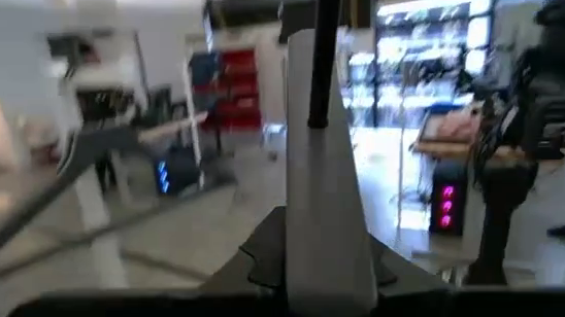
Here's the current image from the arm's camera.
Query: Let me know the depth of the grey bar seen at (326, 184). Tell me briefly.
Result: It's roughly 0.08 metres from the lens.
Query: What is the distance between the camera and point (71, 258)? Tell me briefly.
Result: It's roughly 2.81 metres from the lens.
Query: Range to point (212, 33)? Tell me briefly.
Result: Roughly 4.33 metres from the viewpoint.
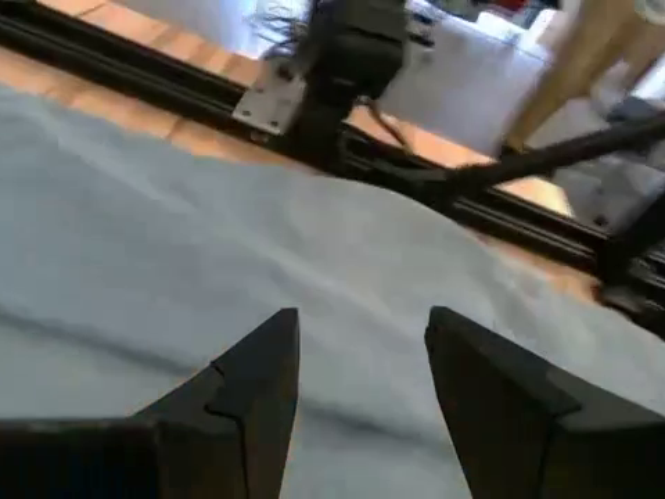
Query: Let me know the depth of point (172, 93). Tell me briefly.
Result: It's roughly 0.45 metres from the lens.
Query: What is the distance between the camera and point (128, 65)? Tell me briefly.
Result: It's roughly 0.46 metres from the lens.
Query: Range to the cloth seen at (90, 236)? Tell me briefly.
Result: Roughly 0.28 metres from the viewpoint.
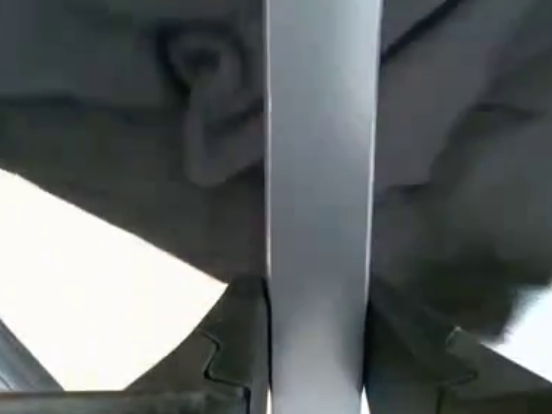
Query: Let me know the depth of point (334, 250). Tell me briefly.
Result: It's roughly 0.08 metres from the lens.
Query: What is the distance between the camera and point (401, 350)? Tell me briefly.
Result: It's roughly 0.07 metres from the lens.
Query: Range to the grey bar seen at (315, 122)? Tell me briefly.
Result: Roughly 0.08 metres from the viewpoint.
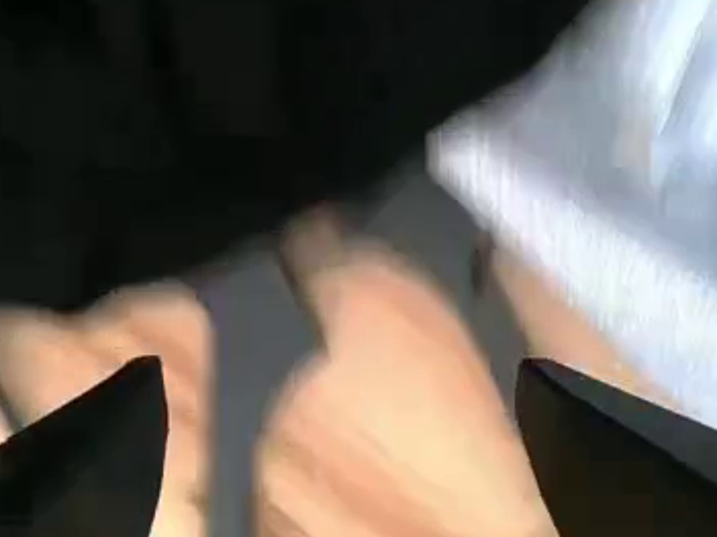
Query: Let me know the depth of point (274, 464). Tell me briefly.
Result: It's roughly 0.26 metres from the lens.
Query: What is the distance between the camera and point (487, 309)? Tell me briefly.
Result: It's roughly 0.24 metres from the lens.
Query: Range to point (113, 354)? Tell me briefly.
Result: Roughly 0.26 metres from the viewpoint.
